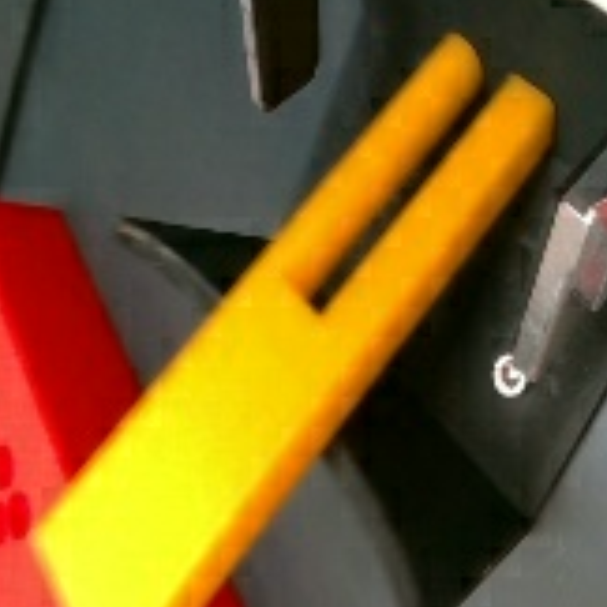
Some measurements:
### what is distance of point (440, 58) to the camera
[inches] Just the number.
6.6

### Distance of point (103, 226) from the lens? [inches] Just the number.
12.3

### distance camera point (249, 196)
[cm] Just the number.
24.7

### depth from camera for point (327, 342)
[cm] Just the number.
14.2

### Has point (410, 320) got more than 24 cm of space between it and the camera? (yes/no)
No

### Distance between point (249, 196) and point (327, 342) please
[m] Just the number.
0.116

